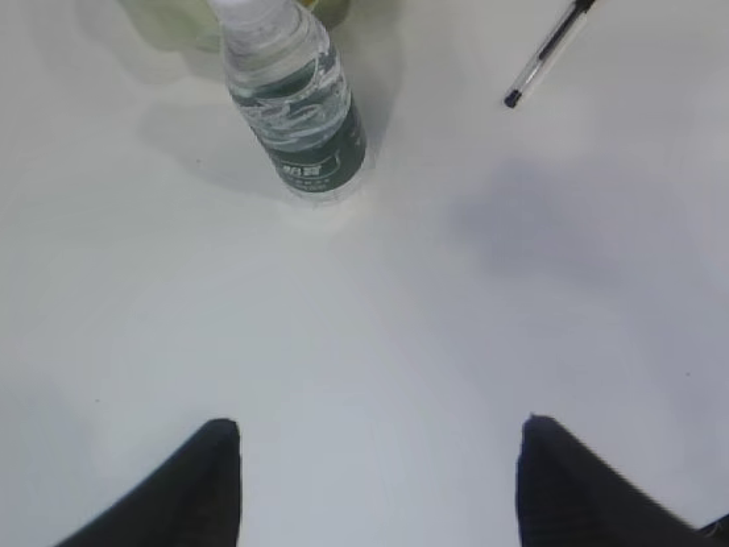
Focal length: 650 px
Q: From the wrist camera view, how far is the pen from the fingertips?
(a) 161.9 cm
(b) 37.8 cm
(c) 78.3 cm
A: b
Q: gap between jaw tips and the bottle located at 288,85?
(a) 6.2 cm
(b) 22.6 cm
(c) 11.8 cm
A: b
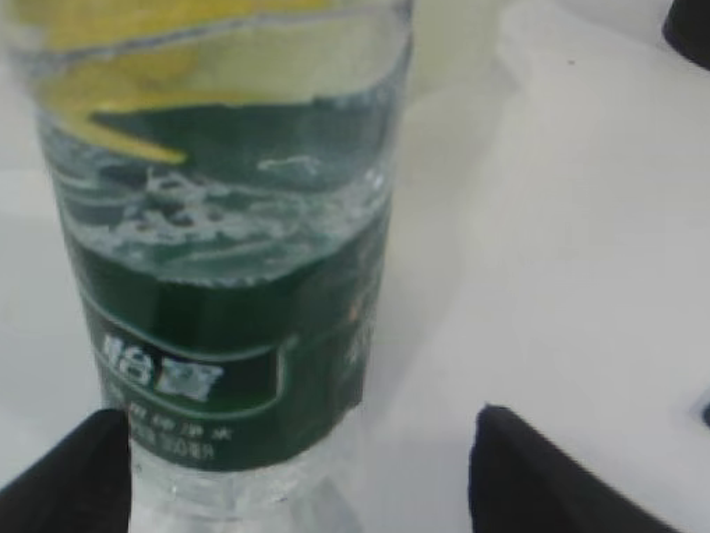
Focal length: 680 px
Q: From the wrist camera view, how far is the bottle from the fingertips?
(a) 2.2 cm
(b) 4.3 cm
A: a
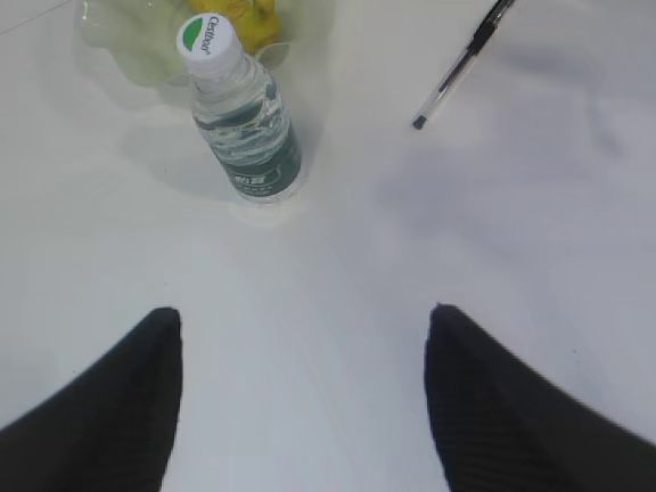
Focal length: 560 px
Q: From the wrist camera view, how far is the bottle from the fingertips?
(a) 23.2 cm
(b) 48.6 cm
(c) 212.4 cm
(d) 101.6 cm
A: a
